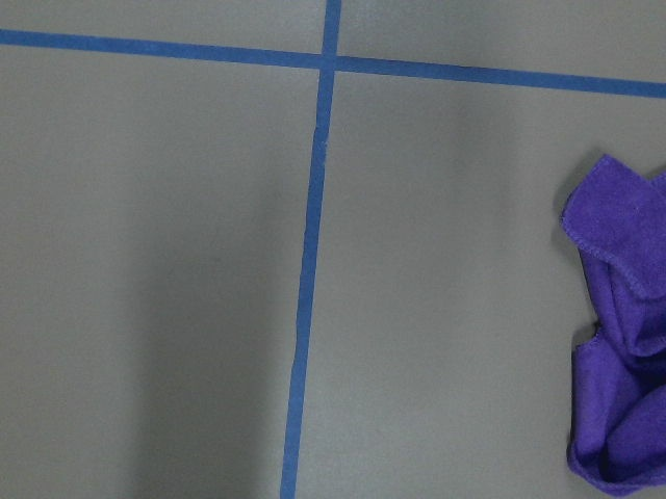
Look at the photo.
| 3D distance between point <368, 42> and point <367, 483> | 297 mm |
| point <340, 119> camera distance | 322 mm |
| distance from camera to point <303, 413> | 325 mm |
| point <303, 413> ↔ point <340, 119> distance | 200 mm |
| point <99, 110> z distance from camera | 325 mm |
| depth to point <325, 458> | 325 mm |
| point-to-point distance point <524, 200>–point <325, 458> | 220 mm |
